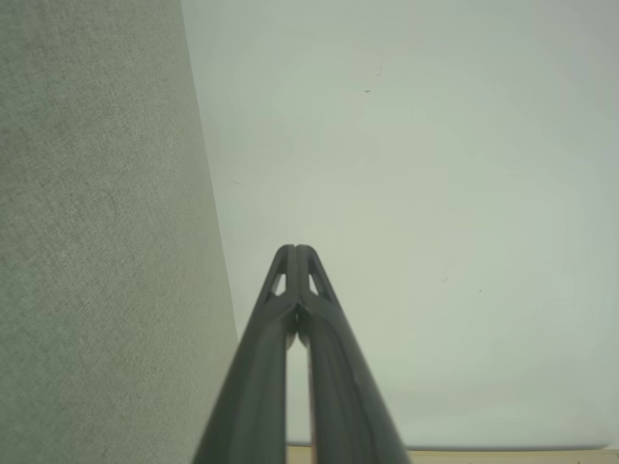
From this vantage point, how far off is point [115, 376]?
approximately 8 inches
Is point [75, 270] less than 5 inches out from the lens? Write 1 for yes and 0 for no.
0
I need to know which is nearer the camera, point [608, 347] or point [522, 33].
point [522, 33]
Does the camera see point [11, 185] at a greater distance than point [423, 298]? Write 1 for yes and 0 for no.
0
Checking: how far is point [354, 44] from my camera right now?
approximately 18 inches
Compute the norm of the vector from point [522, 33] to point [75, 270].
approximately 23 inches
